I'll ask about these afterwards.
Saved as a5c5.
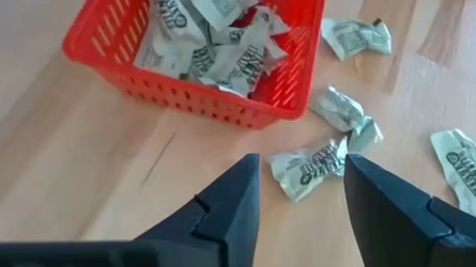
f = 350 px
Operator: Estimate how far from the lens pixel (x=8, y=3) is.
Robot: 0.229 metres
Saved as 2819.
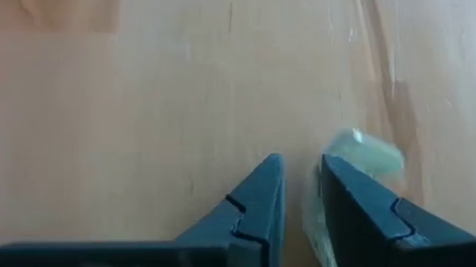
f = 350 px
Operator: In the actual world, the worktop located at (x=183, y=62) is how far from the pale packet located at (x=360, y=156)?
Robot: 0.070 metres
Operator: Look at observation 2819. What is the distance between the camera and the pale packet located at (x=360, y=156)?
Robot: 0.115 metres
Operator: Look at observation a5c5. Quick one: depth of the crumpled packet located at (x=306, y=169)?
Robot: 0.203 metres
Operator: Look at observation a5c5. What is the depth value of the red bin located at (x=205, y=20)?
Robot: 0.217 metres
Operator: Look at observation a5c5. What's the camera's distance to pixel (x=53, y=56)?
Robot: 0.219 metres
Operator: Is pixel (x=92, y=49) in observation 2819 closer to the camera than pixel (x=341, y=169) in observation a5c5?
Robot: yep
